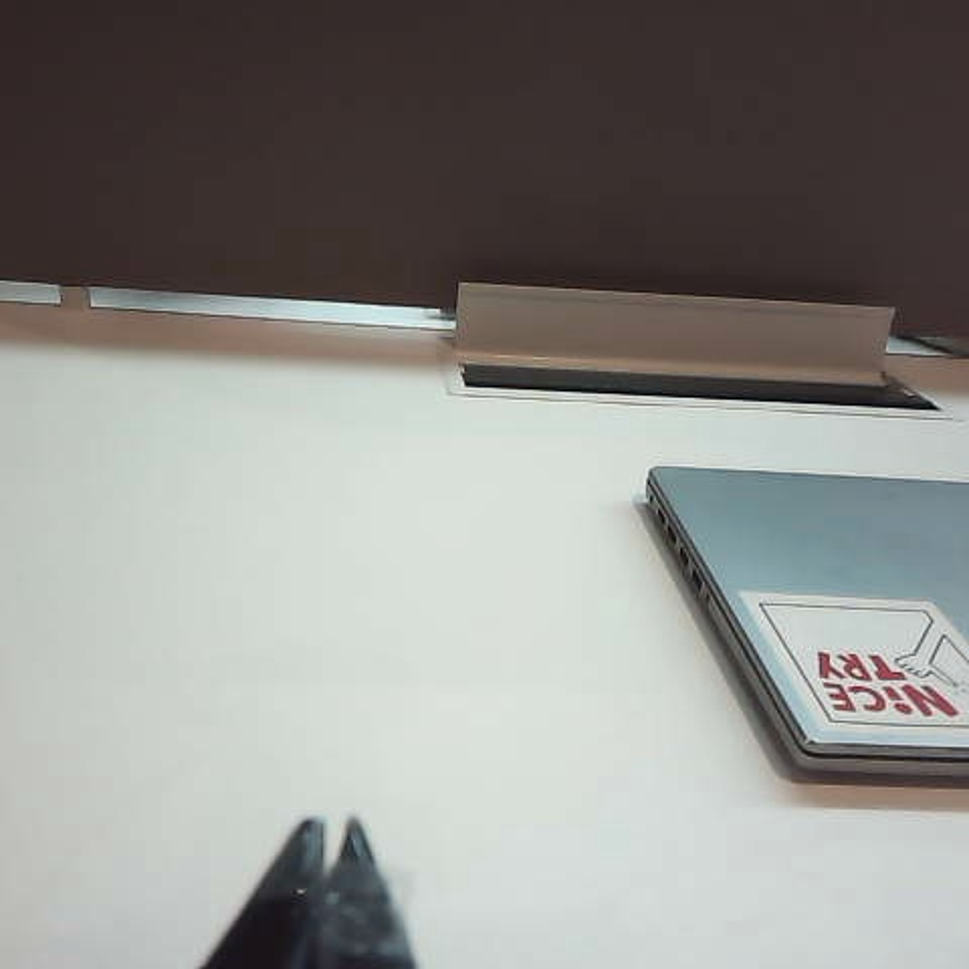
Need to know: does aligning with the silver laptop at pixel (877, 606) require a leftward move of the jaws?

no

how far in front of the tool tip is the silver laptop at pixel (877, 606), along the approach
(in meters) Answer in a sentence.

The approach-axis offset between the TCP and the silver laptop at pixel (877, 606) is 0.273 meters.

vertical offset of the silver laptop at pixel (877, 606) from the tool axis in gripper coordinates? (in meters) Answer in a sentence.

For the arm to point straight at the silver laptop at pixel (877, 606), its up/down shift in the end effector's frame is 0.168 meters down.

